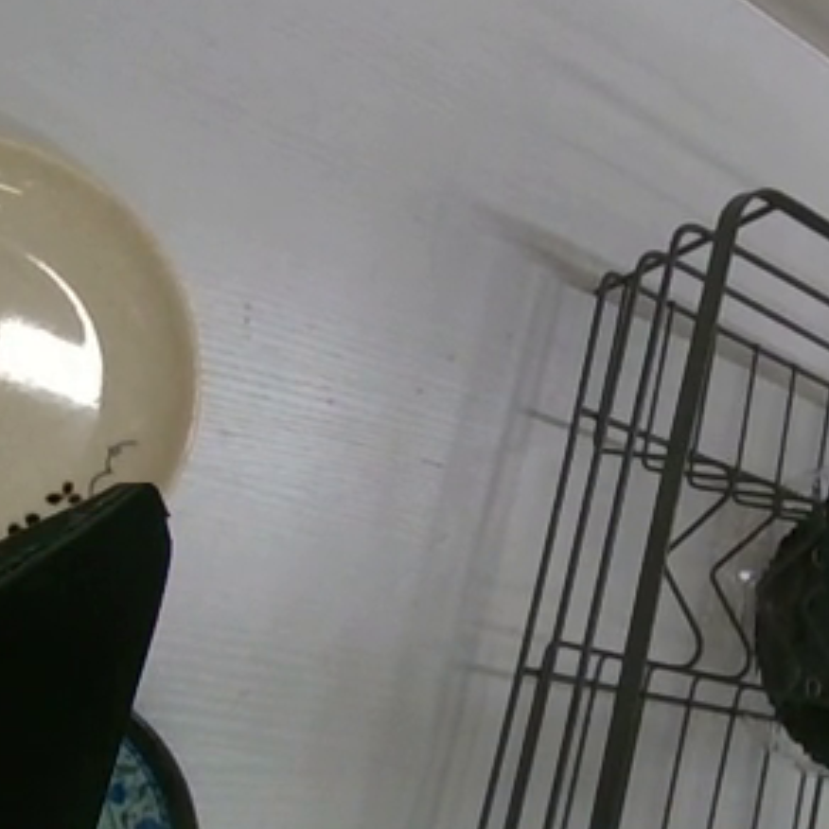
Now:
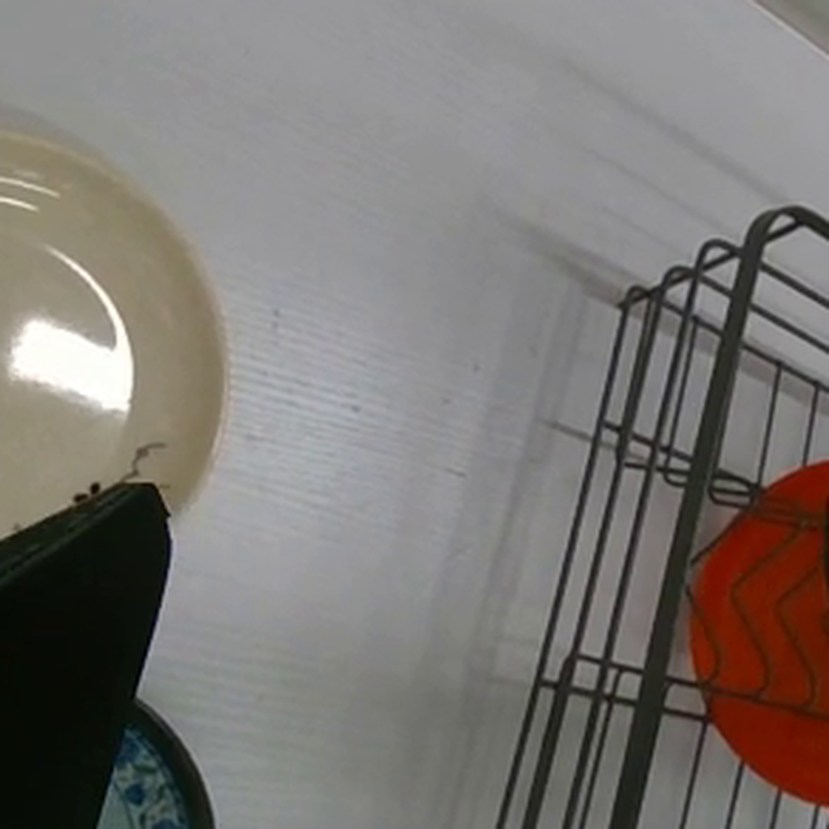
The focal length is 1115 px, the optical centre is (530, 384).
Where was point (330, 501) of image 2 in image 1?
[306, 494]
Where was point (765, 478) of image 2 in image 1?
[743, 462]
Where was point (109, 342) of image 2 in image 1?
[78, 339]
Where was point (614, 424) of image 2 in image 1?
[592, 411]
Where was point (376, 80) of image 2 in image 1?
[343, 70]
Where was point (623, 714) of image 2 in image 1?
[605, 699]
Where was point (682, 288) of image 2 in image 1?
[657, 273]
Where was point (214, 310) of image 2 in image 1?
[184, 306]
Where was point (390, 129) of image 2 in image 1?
[358, 119]
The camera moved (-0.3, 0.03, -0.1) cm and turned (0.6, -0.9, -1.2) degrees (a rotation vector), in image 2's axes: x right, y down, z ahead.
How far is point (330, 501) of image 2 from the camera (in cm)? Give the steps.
Match in image 1: (306, 494)
Lens distortion: small
Without the rotation = (306, 494) rotated by (-0.6, 0.9, 1.2) degrees = (322, 501)
Shift in x = 322 - 330 = -8 px, too small to triangulate
Depth by eye ≈ 41.6 cm
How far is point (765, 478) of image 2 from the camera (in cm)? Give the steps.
Match in image 1: (743, 462)
Lens distortion: small
Without the rotation = (743, 462) rotated by (-0.6, 0.9, 1.2) degrees = (760, 479)
Shift in x = 760 - 765 = -5 px, too small to triangulate
Depth by eye ≈ 56.0 cm
